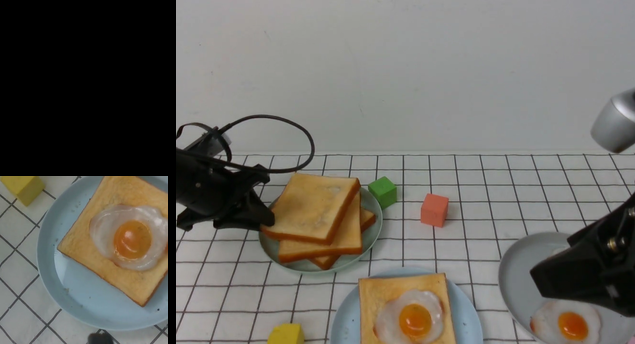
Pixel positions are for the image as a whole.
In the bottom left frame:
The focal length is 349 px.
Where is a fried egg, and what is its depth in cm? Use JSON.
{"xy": [132, 237], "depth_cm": 36.4}
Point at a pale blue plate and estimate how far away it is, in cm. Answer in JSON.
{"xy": [88, 303], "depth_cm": 39.2}
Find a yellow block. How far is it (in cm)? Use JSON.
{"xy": [22, 183], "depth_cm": 42.2}
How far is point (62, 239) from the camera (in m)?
0.40
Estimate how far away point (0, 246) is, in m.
0.45
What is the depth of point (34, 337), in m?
0.40
